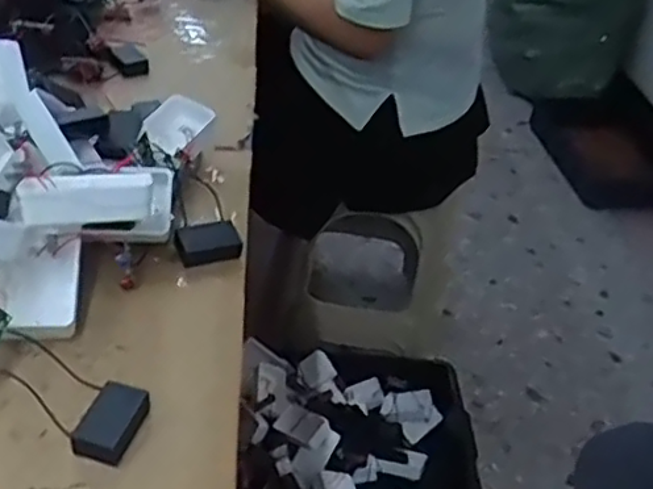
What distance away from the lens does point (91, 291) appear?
54.4 centimetres

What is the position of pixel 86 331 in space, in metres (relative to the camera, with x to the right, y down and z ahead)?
(-0.168, 0.061, 0.518)

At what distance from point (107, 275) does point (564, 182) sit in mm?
1765

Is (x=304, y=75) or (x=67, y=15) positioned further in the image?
(x=304, y=75)

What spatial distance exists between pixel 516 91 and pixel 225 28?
1.327 metres

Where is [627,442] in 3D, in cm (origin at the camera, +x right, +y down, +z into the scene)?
(13.7, 9.0, 35.1)

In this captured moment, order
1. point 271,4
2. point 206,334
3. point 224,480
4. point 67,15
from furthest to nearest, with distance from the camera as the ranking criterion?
1. point 271,4
2. point 67,15
3. point 206,334
4. point 224,480

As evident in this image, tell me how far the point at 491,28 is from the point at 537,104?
264mm

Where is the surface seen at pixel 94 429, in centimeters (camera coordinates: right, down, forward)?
(-14.1, 11.2, 44.9)

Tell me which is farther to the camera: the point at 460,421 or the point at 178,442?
the point at 460,421

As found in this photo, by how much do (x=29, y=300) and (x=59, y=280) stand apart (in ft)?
0.080

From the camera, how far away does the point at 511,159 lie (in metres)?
2.136

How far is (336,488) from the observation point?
1.204 metres

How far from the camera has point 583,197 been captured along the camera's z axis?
2.056 m

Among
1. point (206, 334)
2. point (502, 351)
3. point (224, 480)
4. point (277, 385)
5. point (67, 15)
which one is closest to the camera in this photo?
point (224, 480)

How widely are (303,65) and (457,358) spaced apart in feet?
2.346

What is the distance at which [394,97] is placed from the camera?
109.2 centimetres

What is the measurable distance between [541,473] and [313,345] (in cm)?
46.7

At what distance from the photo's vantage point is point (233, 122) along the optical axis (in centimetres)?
78.5

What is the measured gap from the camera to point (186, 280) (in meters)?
0.577

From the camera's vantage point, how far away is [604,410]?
5.022 ft

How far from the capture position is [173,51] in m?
0.896

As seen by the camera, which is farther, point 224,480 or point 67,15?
point 67,15
